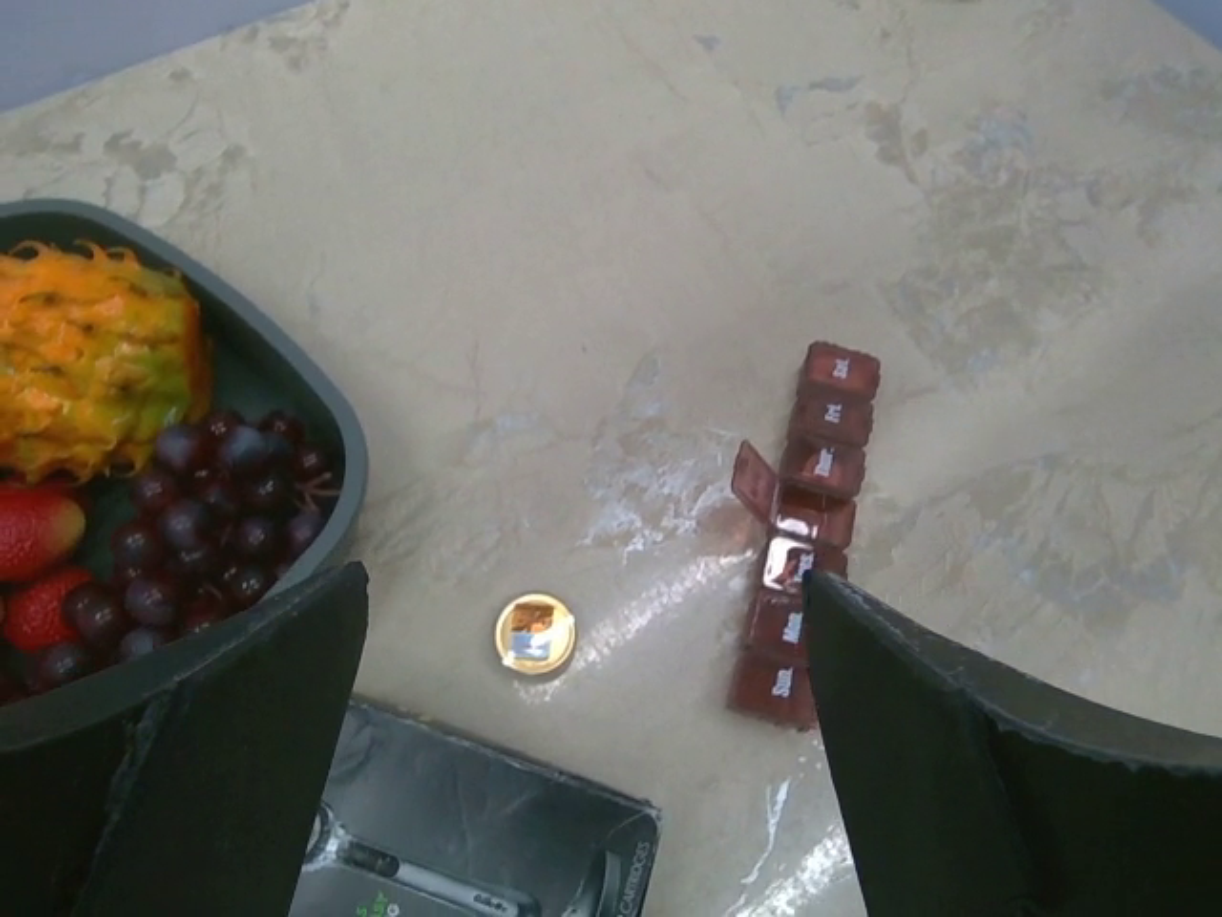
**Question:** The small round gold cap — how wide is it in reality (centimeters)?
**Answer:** 4

